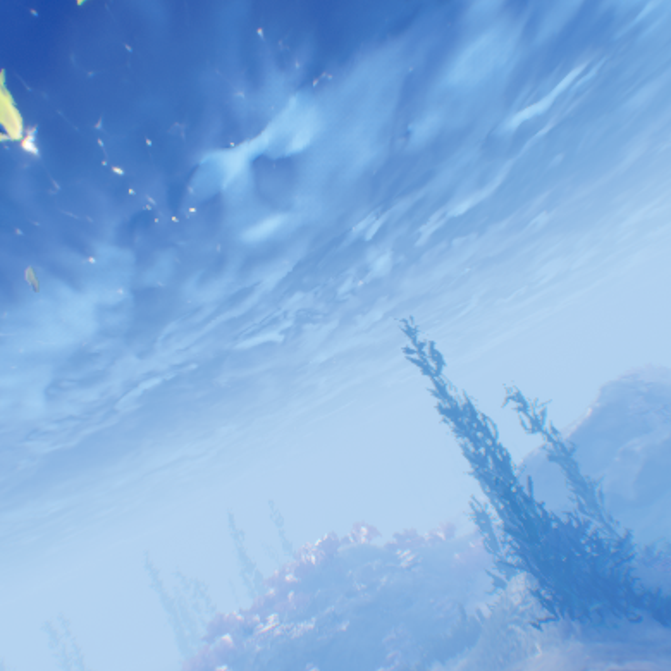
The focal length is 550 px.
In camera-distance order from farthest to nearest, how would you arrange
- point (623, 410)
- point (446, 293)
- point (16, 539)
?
point (16, 539) > point (446, 293) > point (623, 410)

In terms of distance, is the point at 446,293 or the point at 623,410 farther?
the point at 446,293

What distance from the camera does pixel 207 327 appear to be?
18.8m

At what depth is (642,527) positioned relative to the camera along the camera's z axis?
18.8 m

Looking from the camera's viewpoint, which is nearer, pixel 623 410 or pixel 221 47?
pixel 221 47

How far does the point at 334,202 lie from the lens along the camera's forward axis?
15.1 m

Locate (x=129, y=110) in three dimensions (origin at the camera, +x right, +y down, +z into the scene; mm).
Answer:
(-3391, -3685, 8893)

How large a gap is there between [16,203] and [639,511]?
2102 centimetres

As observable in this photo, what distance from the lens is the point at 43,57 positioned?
736cm

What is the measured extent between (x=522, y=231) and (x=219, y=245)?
58.3 ft

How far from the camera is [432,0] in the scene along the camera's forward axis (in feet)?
33.1

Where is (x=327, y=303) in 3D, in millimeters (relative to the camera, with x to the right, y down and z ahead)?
(-373, -1316, 22676)

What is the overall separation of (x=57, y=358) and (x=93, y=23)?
1062 centimetres

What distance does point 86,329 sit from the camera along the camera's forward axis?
1475 centimetres

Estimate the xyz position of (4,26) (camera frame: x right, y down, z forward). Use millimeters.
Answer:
(-4177, -3884, 6748)

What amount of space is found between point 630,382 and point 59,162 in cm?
2221

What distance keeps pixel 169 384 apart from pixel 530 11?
17500mm

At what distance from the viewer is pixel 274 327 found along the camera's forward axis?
22.2 metres

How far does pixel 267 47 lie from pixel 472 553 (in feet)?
69.2

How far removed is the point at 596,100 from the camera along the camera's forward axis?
17486mm

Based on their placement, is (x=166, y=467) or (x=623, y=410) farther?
(x=166, y=467)

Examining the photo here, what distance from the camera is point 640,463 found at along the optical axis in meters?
19.7

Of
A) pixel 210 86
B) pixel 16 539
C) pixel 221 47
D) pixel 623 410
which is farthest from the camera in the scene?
pixel 16 539
